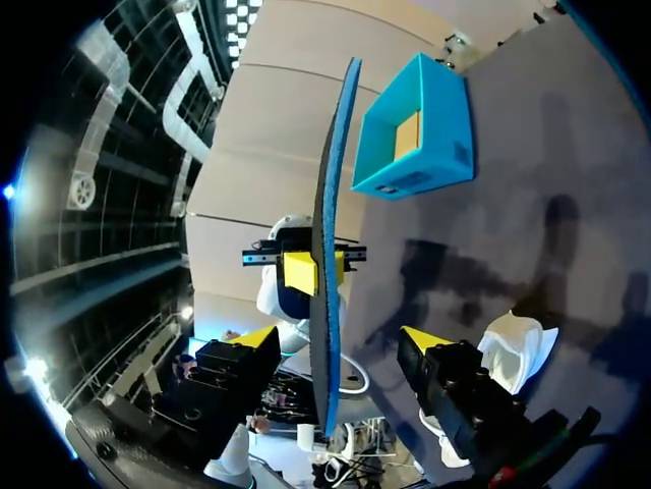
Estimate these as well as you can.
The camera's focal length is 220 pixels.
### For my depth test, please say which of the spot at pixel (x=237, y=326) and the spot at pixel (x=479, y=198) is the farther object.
the spot at pixel (x=237, y=326)

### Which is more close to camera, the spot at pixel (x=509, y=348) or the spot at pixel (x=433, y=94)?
the spot at pixel (x=509, y=348)

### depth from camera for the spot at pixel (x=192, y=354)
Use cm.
around 143.9 centimetres

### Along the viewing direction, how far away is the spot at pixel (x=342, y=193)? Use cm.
around 174.4 centimetres

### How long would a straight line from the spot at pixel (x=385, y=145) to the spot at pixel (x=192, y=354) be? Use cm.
around 212.8 centimetres

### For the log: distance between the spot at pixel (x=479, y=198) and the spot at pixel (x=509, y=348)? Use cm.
around 28.9 centimetres

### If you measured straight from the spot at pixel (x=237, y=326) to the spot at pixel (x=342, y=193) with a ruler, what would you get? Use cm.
around 155.6 centimetres

